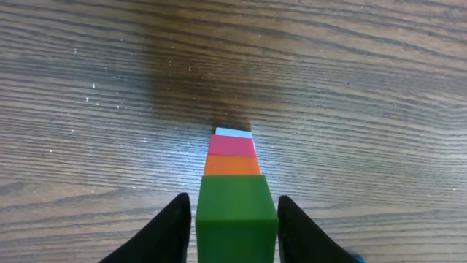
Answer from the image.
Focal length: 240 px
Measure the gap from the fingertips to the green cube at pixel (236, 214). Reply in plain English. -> The gap from the gripper tips to the green cube at pixel (236, 214) is around 21 mm.
